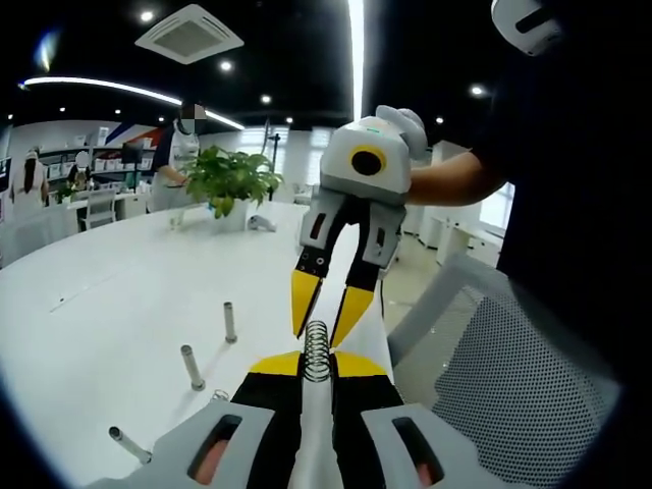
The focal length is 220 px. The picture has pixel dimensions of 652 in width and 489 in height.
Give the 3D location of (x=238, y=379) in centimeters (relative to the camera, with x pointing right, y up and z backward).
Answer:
(-9.1, -13.9, -19.5)

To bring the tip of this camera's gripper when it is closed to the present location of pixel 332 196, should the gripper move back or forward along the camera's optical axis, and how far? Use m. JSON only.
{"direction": "forward", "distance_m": 0.070}

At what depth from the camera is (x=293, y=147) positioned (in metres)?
4.788

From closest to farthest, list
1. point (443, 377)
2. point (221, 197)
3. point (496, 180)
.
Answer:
point (443, 377) → point (496, 180) → point (221, 197)

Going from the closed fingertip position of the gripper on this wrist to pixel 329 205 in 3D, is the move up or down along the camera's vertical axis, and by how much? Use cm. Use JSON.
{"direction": "up", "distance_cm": 9.9}

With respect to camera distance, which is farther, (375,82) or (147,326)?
(375,82)

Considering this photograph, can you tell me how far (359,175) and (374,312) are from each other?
28.0 centimetres

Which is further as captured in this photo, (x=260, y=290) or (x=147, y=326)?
(x=260, y=290)

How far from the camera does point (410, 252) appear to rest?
4.042 meters

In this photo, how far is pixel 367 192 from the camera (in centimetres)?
17.4

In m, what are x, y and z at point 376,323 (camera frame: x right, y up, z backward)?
(0.091, -0.118, -0.339)

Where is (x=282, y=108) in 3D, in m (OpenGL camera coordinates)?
(-0.870, 3.198, -3.946)

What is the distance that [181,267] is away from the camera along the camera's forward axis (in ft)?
1.392

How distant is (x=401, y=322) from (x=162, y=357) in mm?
339

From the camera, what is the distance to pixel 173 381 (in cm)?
16.2

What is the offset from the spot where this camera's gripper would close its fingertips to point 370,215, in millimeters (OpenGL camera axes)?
(38, 90, -63)

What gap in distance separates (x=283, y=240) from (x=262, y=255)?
0.174m

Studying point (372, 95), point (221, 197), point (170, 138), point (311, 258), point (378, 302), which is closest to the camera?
point (311, 258)

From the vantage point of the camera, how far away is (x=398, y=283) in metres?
2.556

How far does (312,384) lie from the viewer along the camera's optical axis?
0.680ft

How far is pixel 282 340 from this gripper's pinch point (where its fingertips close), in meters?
0.178

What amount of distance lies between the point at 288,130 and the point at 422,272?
172.82 inches

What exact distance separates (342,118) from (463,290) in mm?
4998

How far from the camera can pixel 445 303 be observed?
252mm

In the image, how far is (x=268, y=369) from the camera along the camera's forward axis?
8.2 centimetres

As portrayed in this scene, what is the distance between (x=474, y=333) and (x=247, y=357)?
0.277 m

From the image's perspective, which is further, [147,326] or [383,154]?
[147,326]
